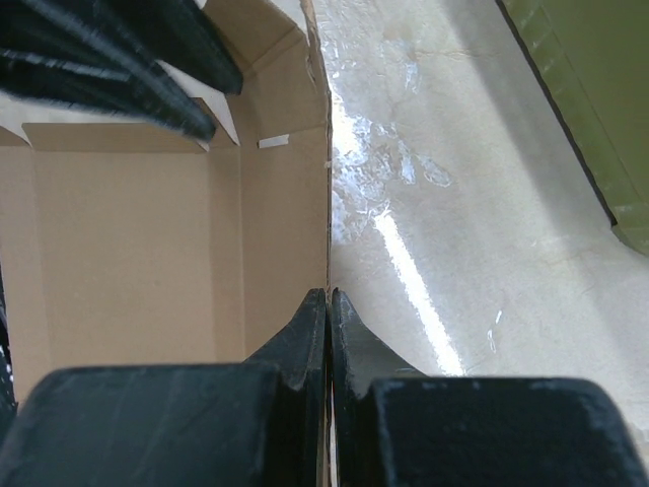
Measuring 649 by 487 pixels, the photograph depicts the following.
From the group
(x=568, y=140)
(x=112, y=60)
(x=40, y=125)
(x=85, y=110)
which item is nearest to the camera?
(x=112, y=60)

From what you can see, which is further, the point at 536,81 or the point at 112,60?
the point at 536,81

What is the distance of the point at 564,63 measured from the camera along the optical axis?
24.2 cm

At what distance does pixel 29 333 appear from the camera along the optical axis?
0.29 metres

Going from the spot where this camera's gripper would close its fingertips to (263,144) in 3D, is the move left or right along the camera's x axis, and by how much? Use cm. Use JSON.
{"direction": "left", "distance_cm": 3.3}

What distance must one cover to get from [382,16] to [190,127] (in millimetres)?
216

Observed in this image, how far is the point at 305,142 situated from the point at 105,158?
0.19 meters

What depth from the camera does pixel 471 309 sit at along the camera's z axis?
0.972ft

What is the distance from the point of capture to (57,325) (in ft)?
0.95

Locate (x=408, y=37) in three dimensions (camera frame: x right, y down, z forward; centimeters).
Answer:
(5.7, -16.1, 30.0)

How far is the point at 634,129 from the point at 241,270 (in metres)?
0.25

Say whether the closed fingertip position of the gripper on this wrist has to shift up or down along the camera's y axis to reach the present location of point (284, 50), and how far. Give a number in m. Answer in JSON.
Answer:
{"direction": "up", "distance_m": 0.095}

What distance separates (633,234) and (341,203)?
7.77 inches

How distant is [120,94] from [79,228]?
0.18m

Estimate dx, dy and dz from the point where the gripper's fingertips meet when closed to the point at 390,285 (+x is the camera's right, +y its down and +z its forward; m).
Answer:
(0.045, 0.009, 0.150)

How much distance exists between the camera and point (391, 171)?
0.30 metres

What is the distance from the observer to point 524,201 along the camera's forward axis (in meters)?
0.29

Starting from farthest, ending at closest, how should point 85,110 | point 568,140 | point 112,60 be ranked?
point 568,140 → point 85,110 → point 112,60

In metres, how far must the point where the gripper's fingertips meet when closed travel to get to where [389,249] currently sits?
0.16

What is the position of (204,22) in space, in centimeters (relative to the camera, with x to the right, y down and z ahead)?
(-4.9, -8.7, 15.1)

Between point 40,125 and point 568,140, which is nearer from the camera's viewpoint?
point 40,125

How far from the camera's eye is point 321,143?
0.15 metres

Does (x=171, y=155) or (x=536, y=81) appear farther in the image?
(x=536, y=81)

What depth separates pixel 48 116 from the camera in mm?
254

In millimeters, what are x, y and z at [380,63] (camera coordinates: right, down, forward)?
(37, -141, 301)

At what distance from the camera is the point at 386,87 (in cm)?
30.1
